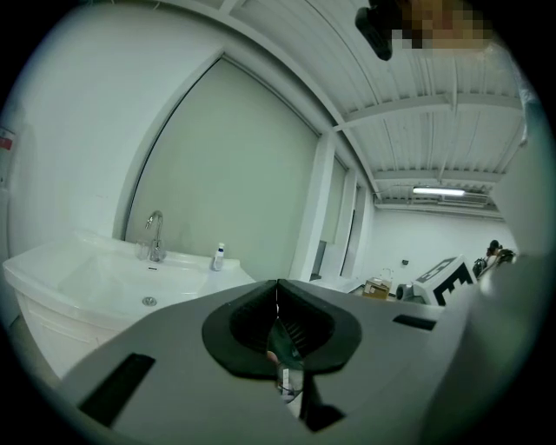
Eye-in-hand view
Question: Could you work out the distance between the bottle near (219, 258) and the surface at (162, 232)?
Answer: 0.40 m

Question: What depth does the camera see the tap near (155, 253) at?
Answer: 0.48 m

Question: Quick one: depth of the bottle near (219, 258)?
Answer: 0.67 m

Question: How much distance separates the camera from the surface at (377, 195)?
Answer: 2.83 m

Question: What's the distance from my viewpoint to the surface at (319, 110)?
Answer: 1.22 m

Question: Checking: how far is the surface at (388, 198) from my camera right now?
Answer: 3.00 m

